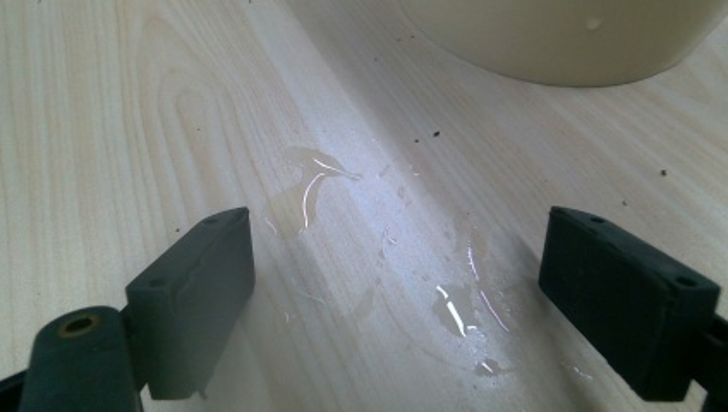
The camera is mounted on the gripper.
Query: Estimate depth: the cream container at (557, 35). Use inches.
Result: 4.8 in
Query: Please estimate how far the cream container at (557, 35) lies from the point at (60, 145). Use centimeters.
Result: 17.1 cm
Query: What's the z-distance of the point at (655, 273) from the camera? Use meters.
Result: 0.061 m
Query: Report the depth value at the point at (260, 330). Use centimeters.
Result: 9.6 cm
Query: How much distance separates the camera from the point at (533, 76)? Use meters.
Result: 0.136 m
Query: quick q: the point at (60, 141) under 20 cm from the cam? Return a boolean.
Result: true
